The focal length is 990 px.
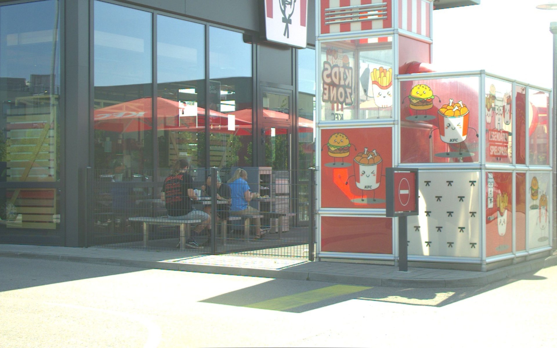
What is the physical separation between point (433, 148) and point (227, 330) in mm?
6066

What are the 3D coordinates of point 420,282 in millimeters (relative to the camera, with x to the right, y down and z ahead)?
(1687, 1300, 11629)

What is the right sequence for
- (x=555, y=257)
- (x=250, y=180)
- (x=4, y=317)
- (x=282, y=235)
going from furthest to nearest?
(x=282, y=235) > (x=250, y=180) > (x=555, y=257) > (x=4, y=317)

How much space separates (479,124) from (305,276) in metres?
3.11

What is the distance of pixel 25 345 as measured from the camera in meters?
8.07

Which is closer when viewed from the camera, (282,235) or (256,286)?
(256,286)

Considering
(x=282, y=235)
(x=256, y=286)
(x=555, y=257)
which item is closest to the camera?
(x=256, y=286)

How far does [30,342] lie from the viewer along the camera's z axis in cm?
826

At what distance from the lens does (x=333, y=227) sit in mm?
13780

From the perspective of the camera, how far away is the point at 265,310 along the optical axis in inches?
393

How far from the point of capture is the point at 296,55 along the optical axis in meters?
21.4

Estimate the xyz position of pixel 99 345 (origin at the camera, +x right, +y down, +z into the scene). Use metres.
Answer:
(-1.45, 1.42, 8.13)

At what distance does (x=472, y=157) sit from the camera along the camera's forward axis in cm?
1273

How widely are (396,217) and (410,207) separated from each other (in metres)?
0.88

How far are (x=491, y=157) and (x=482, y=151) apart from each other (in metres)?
1.00

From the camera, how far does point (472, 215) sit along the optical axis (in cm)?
1270

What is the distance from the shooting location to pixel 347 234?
1368 cm

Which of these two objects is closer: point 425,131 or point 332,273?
point 332,273

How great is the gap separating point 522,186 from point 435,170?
4.66 feet

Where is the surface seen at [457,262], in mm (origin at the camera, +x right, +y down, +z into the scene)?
(2319, 1167, 12766)

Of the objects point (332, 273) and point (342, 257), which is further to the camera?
point (342, 257)

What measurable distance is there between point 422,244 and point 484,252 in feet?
2.79

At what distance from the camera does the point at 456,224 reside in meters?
12.8
